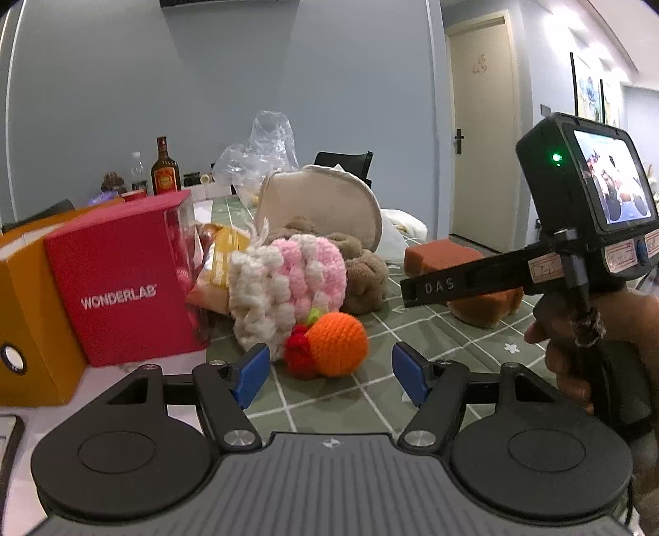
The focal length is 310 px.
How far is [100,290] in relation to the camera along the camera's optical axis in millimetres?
179

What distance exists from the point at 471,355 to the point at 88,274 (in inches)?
11.30

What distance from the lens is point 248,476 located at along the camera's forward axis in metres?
0.049

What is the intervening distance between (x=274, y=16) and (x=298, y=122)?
49.8 centimetres

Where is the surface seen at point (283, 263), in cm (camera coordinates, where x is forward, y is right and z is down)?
(21.2, -3.2, -0.8)

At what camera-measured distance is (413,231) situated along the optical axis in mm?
1110

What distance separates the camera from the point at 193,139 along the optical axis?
0.985 metres

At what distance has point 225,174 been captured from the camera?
2.539 ft

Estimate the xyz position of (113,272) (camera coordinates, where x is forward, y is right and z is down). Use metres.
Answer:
(0.179, -0.154, -0.002)

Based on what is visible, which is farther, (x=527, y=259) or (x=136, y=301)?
(x=136, y=301)

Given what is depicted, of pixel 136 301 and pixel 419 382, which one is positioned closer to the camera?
pixel 419 382

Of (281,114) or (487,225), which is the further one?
(487,225)

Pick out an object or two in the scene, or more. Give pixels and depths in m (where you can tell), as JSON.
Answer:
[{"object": "red box", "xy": [124, 288], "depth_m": 0.186}, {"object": "open orange box", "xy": [25, 313]}, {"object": "pink-and-cream crocheted toy", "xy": [288, 284], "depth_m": 0.210}, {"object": "small orange crocheted fruit", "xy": [338, 344], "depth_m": 0.182}]

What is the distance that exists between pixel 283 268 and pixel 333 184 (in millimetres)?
149

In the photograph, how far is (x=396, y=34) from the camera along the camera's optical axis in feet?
3.600

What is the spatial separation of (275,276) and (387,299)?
0.416ft

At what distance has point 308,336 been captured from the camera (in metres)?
0.190

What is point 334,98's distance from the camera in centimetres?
113.1
